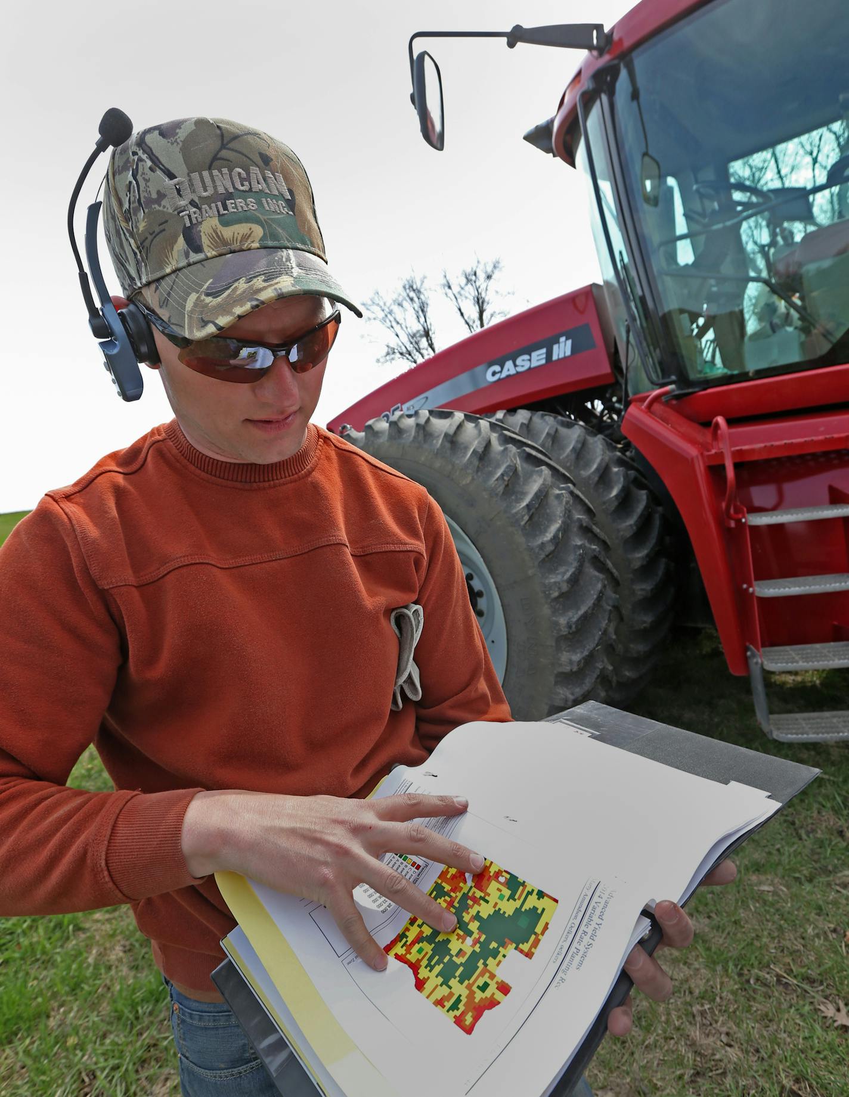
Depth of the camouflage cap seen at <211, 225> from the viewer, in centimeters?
64.8 centimeters

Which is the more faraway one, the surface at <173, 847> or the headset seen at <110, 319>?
the headset seen at <110, 319>

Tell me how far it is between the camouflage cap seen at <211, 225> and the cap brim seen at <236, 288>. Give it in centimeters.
5.9 centimeters

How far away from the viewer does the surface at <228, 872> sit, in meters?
0.589 meters

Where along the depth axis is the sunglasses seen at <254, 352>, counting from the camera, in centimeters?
65.8 centimeters

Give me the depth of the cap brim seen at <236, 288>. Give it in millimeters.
634 millimeters

